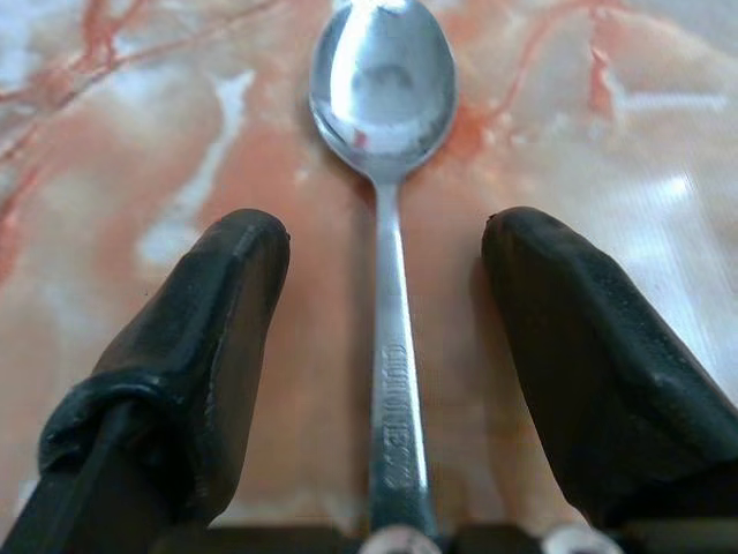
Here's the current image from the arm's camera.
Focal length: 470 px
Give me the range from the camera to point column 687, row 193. Around 109 mm
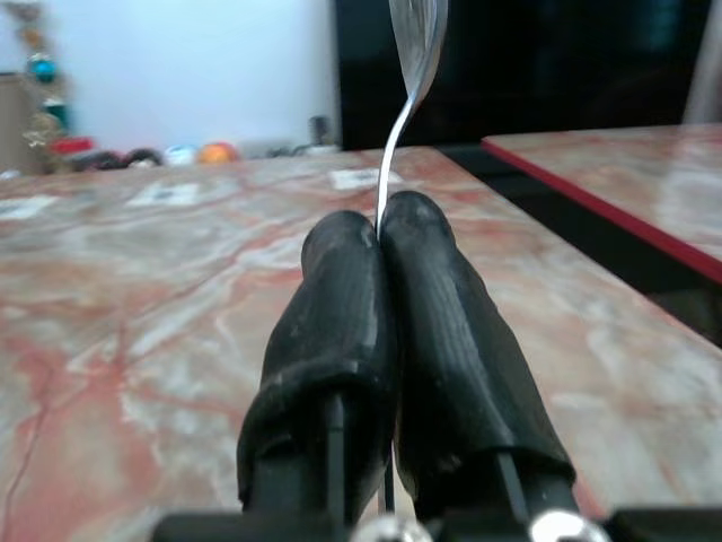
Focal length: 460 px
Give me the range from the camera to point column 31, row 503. Around 208 mm
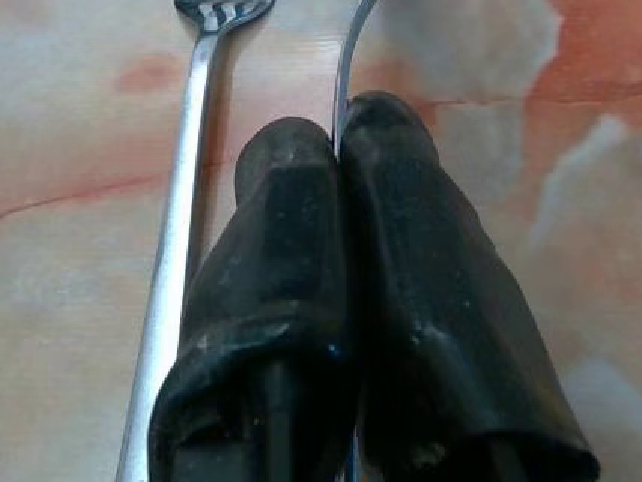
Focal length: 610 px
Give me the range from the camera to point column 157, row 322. Around 103 mm
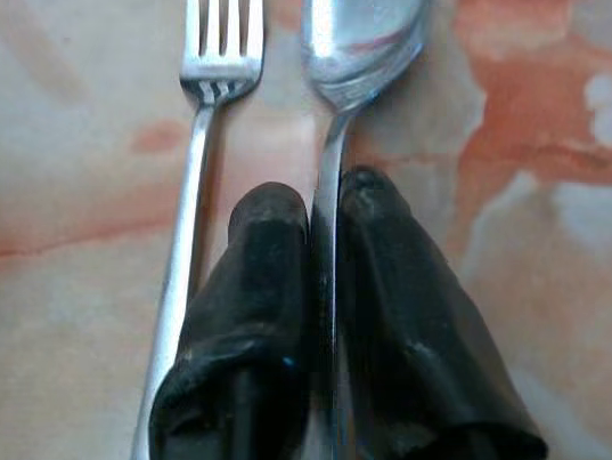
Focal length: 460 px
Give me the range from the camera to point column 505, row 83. Around 132 mm
